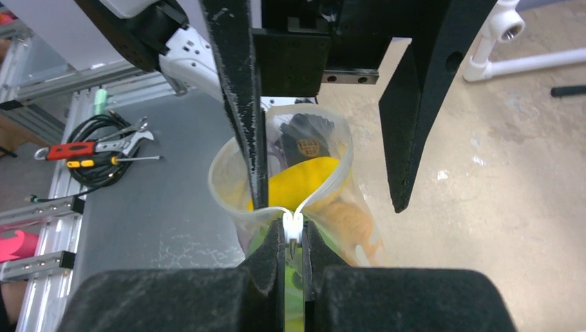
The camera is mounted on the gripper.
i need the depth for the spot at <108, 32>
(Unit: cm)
About 37.2 centimeters

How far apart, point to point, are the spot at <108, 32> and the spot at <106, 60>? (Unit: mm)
About 568 millimeters

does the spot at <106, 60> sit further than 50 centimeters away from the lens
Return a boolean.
True

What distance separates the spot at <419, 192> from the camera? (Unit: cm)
About 51.5 centimeters

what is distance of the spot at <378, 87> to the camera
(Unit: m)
About 0.623 meters

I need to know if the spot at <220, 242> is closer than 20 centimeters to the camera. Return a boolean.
False

